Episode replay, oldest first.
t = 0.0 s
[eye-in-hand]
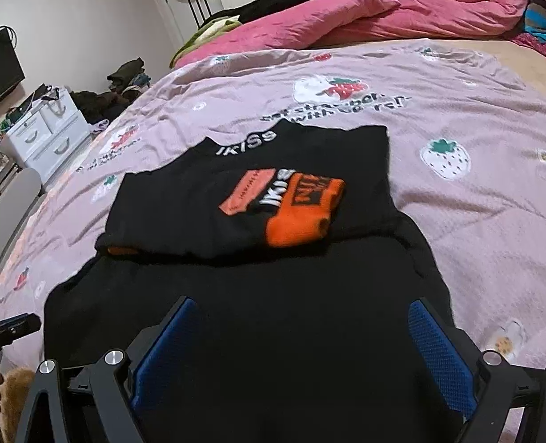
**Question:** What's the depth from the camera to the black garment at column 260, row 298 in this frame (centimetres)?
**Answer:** roughly 20.0 cm

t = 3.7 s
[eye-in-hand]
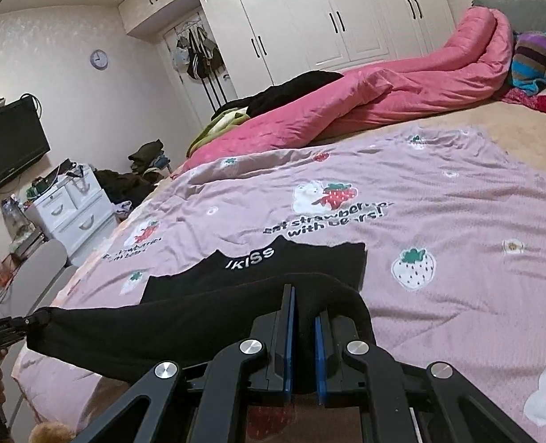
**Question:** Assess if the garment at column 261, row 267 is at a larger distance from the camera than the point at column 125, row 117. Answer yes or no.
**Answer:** no

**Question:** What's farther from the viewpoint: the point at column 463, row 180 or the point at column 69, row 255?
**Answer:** the point at column 69, row 255

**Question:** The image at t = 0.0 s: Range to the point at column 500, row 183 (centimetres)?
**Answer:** roughly 20.7 cm

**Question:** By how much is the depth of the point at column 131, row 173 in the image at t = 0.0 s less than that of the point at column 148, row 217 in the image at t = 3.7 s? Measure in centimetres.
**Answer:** 47.3 cm

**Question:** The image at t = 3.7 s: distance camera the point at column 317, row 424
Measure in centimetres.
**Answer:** roughly 19.5 cm

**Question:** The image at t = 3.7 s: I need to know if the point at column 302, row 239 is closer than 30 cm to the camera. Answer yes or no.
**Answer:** no

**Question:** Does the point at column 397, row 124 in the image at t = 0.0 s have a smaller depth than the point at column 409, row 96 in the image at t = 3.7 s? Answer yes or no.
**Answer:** yes

